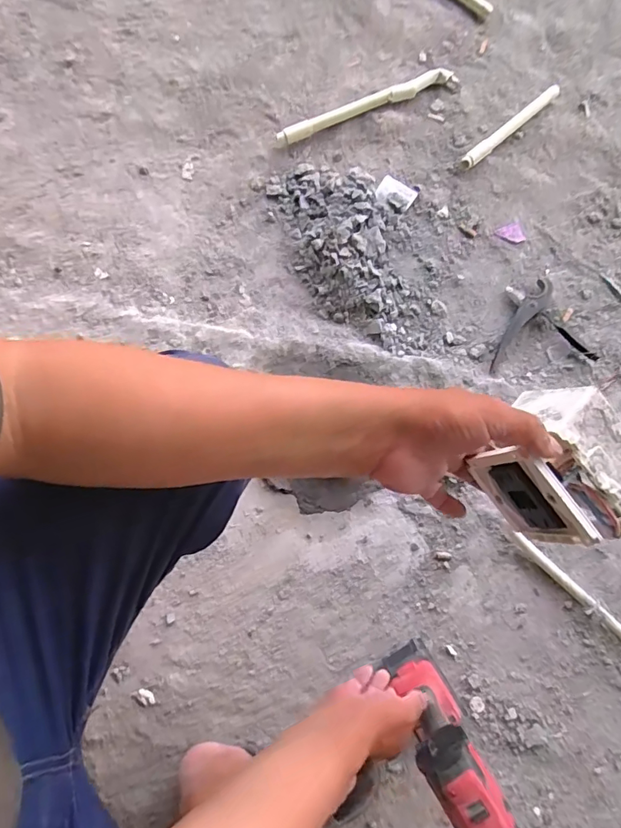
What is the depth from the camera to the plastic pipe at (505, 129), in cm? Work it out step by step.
Opposite edges: (462, 166), (559, 88)
Actual size parallel to the image plane ≈ 21.3 cm
Apparent size = sqrt((559 - 462)^2 + (166 - 88)^2) = 124 px
Focal length ≈ 460 px
Distance from the camera = focal length * actual size / apparent size = 460 * 21.3 / 124 = 79.0 cm
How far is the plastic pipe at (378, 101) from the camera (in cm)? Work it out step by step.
Opposite edges: (275, 138), (453, 74)
Actual size parallel to the image plane ≈ 32.7 cm
Apparent size = sqrt((453 - 275)^2 + (138 - 74)^2) = 189 px
Distance from the camera = focal length * actual size / apparent size = 460 * 32.7 / 189 = 79.6 cm
